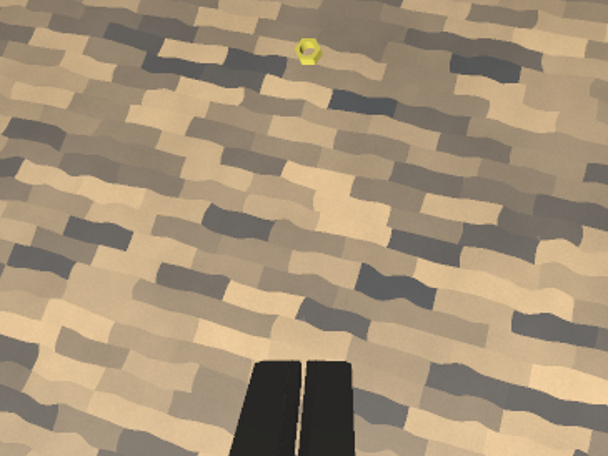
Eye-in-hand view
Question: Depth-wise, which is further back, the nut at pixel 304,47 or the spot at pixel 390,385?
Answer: the nut at pixel 304,47

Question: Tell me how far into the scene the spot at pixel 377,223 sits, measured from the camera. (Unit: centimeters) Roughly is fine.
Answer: 25 cm

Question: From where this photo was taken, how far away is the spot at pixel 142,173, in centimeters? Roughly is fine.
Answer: 27 cm

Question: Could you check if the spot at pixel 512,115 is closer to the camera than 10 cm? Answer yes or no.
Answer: no

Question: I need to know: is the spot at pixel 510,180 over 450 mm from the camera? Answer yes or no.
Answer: no

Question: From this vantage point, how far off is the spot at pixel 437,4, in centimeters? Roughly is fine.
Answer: 27 cm

